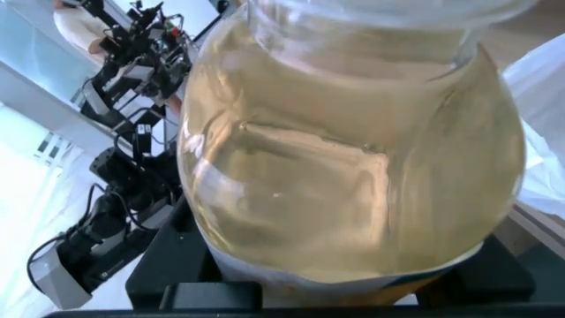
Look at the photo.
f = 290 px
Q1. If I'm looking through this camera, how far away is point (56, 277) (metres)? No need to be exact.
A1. Approximately 0.55 m.

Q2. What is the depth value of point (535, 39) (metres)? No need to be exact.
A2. Approximately 0.55 m.

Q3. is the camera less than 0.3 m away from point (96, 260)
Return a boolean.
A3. False

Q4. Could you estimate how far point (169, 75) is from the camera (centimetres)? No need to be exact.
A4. Approximately 133 cm.

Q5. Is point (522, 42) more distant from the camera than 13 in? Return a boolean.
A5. True

